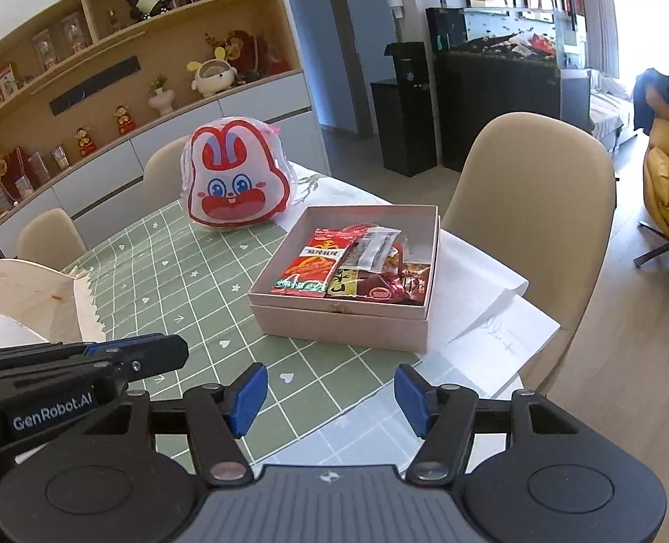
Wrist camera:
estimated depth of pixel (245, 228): 646 millimetres
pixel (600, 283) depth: 1310 millimetres
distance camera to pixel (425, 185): 2334 millimetres
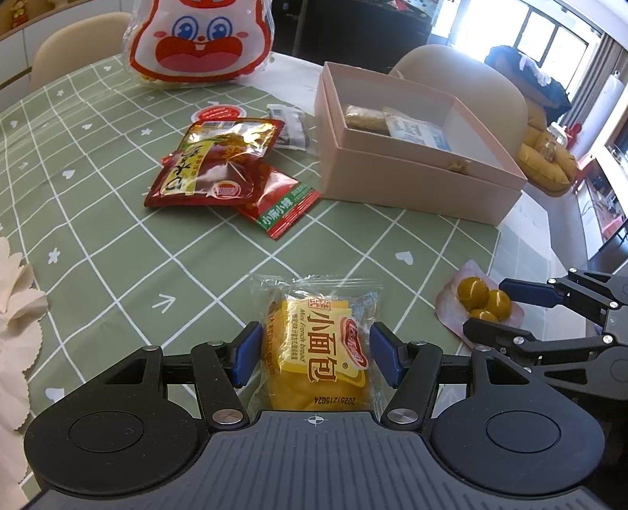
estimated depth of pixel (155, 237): 195 millimetres
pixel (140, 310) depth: 159 millimetres
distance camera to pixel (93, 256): 173 millimetres
